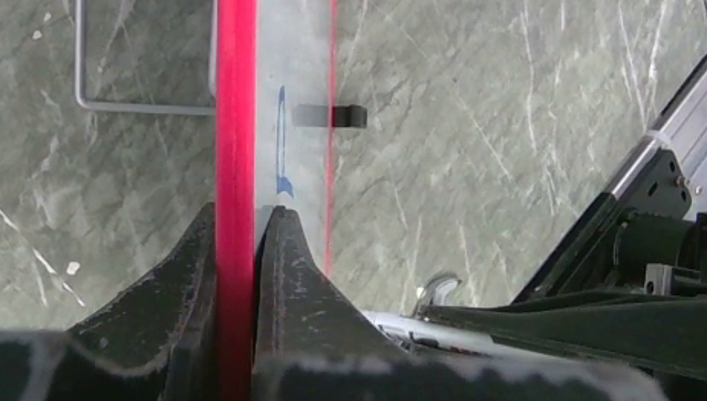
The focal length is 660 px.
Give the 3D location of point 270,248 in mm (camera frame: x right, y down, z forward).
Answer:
(-15, 8, 115)

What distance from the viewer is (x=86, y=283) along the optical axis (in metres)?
0.342

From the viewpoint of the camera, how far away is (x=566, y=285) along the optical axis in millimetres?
571

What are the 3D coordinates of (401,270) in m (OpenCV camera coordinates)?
(0.032, 0.047, 0.471)

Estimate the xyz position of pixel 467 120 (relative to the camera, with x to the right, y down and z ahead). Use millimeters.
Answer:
(82, -59, 492)

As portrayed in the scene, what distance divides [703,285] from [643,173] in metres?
0.389

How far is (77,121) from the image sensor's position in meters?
0.328

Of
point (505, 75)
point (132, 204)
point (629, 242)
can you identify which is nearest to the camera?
point (132, 204)

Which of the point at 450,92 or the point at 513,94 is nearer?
the point at 450,92

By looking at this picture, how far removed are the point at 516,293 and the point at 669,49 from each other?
28.5 centimetres

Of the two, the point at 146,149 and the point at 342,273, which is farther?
the point at 342,273

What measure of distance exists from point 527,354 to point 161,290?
17.9 centimetres

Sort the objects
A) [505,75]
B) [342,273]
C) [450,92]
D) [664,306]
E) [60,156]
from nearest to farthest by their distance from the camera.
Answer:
[664,306] < [60,156] < [342,273] < [450,92] < [505,75]

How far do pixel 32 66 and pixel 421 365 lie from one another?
1.084ft

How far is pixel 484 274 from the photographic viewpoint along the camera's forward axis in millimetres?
520

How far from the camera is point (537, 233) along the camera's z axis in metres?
0.551

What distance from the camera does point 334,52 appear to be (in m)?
0.412

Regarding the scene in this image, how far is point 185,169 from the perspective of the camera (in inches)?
14.45

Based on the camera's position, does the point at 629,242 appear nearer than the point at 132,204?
No

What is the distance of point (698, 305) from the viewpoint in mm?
208

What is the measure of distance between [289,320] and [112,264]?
29.1 centimetres

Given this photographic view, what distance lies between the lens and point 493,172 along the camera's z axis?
51.4 centimetres

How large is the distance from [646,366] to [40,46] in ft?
0.962
